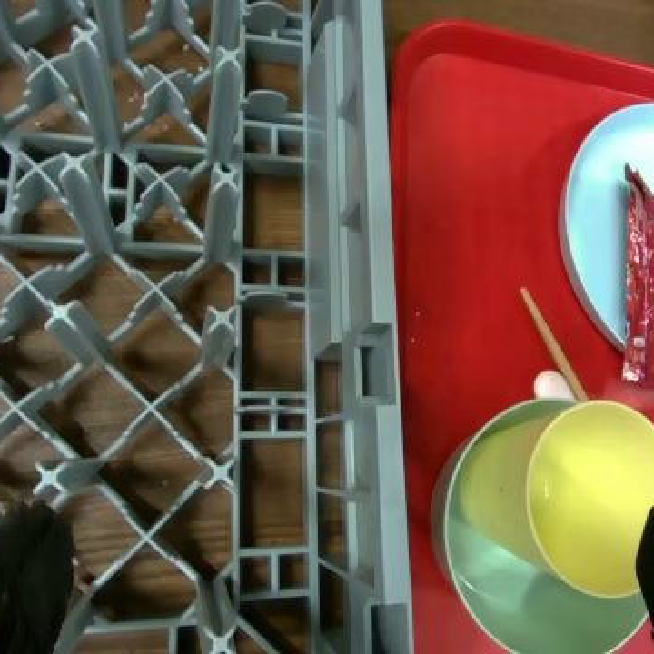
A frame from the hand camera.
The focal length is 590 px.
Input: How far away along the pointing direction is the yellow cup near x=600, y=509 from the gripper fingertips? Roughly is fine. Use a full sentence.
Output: Along the gripper's pointing direction, the yellow cup near x=600, y=509 lies ahead of the fingertips by 12 cm.
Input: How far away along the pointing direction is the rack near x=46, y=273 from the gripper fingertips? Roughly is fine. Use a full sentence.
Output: Along the gripper's pointing direction, the rack near x=46, y=273 lies ahead of the fingertips by 16 cm.
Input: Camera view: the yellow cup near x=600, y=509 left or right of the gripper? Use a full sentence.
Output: The yellow cup near x=600, y=509 is positioned to the gripper's right.
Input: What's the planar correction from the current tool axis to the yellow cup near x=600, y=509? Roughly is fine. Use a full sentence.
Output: To center the yellow cup near x=600, y=509 on the tool axis, the gripper moves 11 cm to the right and 11 cm down.
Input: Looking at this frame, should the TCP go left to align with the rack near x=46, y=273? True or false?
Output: True
